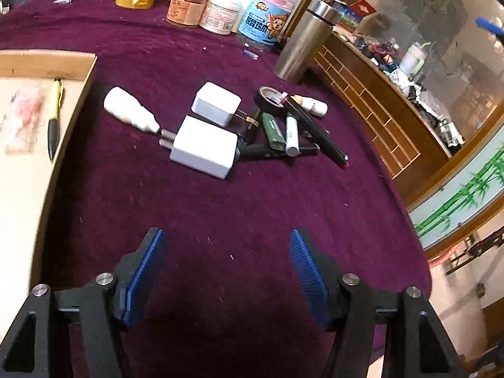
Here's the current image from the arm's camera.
Between the black pen at (317, 133) and the yellow-black pen at (54, 120), which is nearer the lens? the yellow-black pen
What is the depth value of the steel flask at (303, 45)? 39 centimetres
Which lies at the greater depth: the green lighter at (273, 132) or the white bottle at (129, 108)? the green lighter
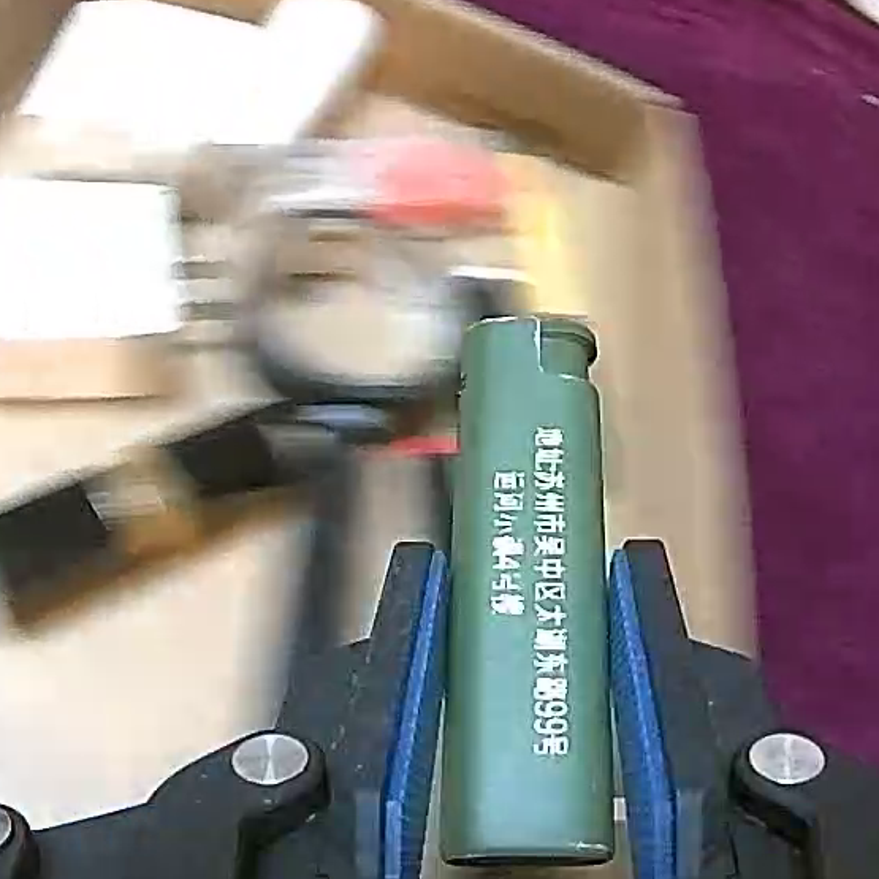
Between the maroon-covered bench at (860, 271) and the green lighter at (526, 596), which is nearer the lens? the green lighter
